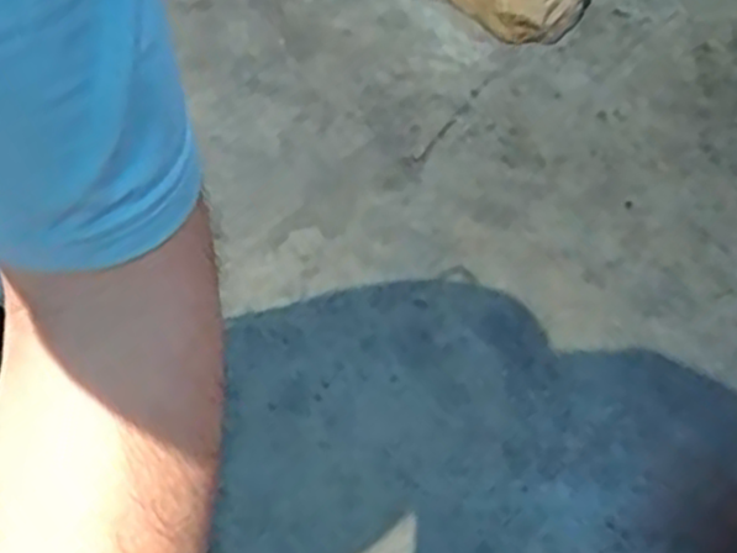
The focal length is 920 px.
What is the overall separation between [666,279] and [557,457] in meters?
0.363

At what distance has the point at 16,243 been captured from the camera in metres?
0.301

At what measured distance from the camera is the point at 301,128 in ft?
5.364

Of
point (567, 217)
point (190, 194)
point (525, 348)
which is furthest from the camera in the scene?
point (567, 217)

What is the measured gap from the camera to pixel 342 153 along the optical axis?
1.618 meters

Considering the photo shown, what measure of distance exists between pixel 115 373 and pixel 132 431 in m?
0.020

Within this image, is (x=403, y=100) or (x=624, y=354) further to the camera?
(x=403, y=100)

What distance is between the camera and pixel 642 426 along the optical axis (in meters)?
1.425

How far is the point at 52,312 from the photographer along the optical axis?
319mm

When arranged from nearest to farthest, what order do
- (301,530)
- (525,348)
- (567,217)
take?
1. (301,530)
2. (525,348)
3. (567,217)

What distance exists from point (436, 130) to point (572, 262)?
0.337 metres

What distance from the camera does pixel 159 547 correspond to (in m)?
0.319

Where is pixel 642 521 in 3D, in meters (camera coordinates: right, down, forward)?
(0.388, 0.346, 1.332)

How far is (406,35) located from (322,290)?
62.9cm

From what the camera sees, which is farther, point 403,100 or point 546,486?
point 403,100

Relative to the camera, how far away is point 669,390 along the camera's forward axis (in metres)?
1.448

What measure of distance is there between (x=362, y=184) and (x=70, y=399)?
128.3 centimetres

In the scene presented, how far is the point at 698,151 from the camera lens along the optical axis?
1630mm

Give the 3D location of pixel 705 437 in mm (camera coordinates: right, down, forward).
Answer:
(509, 243, 1416)

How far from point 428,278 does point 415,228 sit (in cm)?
10.3

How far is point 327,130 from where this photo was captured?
1.653 meters

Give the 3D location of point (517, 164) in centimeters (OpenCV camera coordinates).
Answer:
(26.1, -19.6, 161.1)

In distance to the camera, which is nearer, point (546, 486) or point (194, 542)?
point (194, 542)
